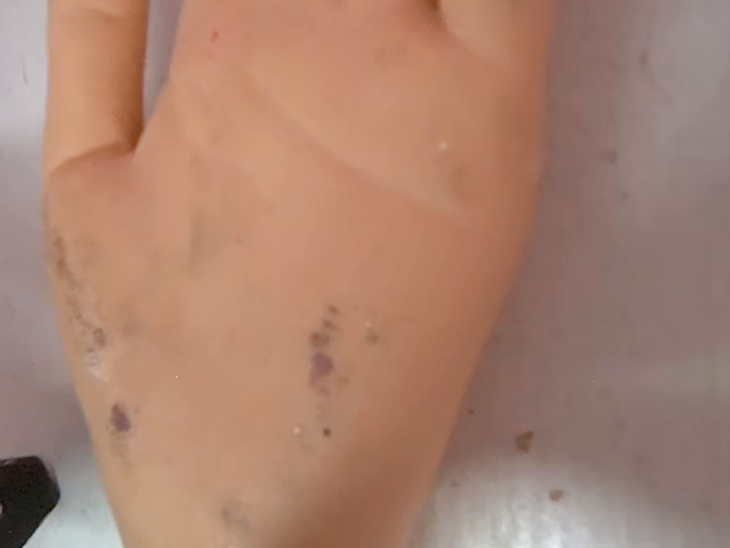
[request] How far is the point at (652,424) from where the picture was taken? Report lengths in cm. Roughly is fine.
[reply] approximately 12cm
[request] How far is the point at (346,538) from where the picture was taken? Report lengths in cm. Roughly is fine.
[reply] approximately 10cm
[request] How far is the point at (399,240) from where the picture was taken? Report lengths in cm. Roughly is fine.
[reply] approximately 9cm
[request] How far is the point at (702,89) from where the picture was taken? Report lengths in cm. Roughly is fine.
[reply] approximately 11cm
